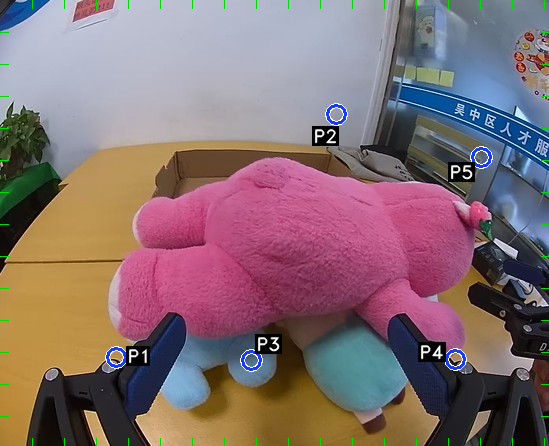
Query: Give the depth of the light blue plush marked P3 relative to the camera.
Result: 186 millimeters
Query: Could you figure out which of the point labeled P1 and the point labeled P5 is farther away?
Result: the point labeled P5
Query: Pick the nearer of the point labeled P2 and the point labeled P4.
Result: the point labeled P4
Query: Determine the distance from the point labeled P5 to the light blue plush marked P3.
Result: 973 millimeters
